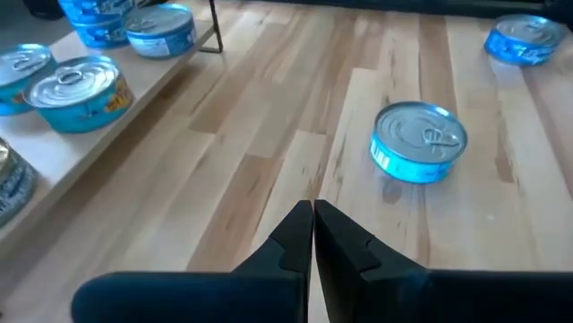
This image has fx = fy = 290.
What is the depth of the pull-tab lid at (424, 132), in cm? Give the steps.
Physical size ≈ 8.3 cm
Edges: (376, 125), (466, 139)
Size in pixels = √((466 - 376)² + (139 - 125)²) = 91 px
Depth = focal length · physical size / size in pixels = 290 · 8.3 / 91 = 26.5 cm
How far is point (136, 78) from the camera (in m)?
0.334
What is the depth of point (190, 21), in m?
0.356
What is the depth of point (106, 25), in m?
0.358
